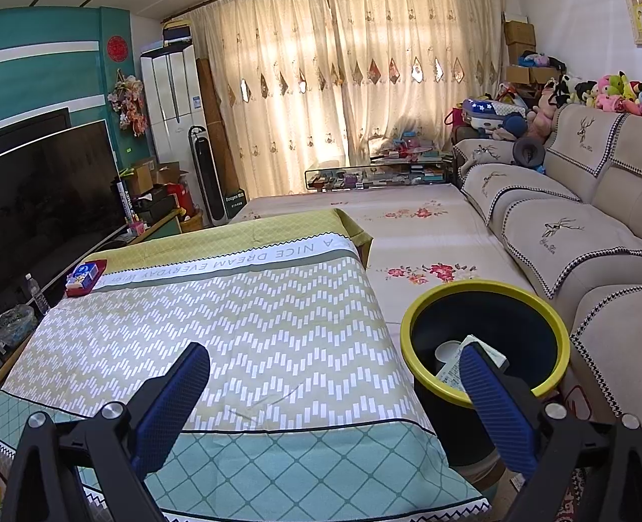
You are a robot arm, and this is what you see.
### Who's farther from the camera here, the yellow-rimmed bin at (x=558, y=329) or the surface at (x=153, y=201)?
The surface at (x=153, y=201).

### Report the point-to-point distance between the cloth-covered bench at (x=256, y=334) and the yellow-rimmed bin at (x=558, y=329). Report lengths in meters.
Approximately 0.40 metres.

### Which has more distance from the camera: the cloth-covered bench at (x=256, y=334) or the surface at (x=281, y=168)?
The surface at (x=281, y=168) is deeper.

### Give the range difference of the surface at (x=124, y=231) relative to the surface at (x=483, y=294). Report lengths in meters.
Around 1.56 metres, I think.

